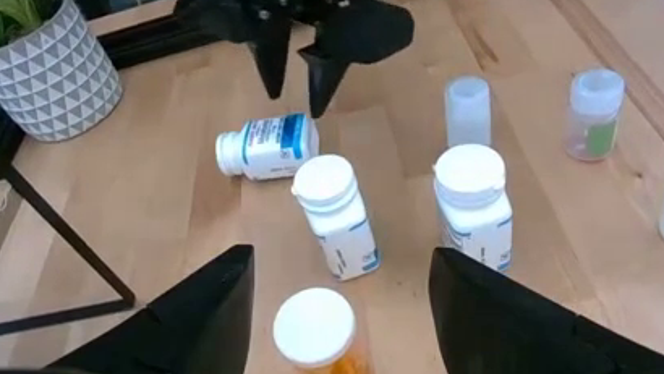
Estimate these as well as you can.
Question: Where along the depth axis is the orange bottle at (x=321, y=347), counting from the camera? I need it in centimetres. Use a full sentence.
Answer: The orange bottle at (x=321, y=347) has a depth from the camera of 27.8 centimetres.

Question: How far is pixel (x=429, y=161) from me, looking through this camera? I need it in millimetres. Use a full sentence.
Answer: Pixel (x=429, y=161) appears at a camera distance of 442 millimetres.

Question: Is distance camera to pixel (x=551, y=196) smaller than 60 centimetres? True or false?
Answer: True.

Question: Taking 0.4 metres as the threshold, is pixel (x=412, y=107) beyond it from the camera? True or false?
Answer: True.

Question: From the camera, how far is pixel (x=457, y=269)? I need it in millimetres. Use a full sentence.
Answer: From the viewpoint of this photo, pixel (x=457, y=269) is 93 millimetres away.

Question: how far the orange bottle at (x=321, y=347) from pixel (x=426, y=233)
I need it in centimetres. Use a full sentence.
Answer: Measured point to point, the orange bottle at (x=321, y=347) and pixel (x=426, y=233) are 14.6 centimetres apart.

